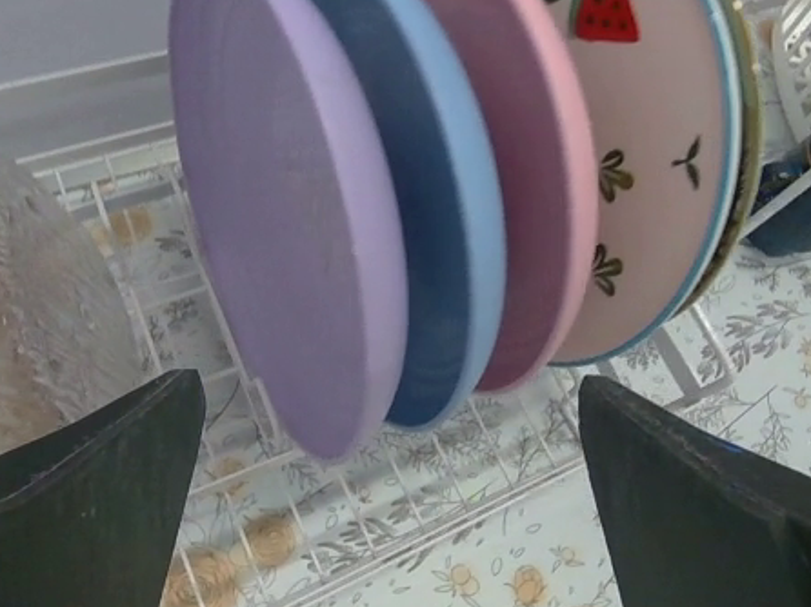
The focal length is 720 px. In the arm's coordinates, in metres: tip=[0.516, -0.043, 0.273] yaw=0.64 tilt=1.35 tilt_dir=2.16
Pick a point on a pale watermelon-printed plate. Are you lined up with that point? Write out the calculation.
Pale watermelon-printed plate: at (635, 151)
Spot straight below the gripper: (289, 553)
Gap right in the image ≈ 0.109 m
Gap up in the image ≈ 0.127 m
Image right, in the arm's axes = (cos(yaw), sin(yaw)) = (cos(0.64), sin(0.64)) = (0.802, 0.597)
Image up, in the arm's axes = (-sin(yaw), cos(yaw)) = (-0.597, 0.802)
Move = gap right × image right + gap up × image up = 0.109 × (0.802, 0.597) + 0.127 × (-0.597, 0.802) = (0.012, 0.167) m
Goal = tip + move = (0.516, -0.043) + (0.012, 0.167) = (0.528, 0.124) m
Length of the move = √(0.012² + 0.167²) = 0.167 m
Lined up (within 0.02 m)? 0.167 ≥ 0.02, so no
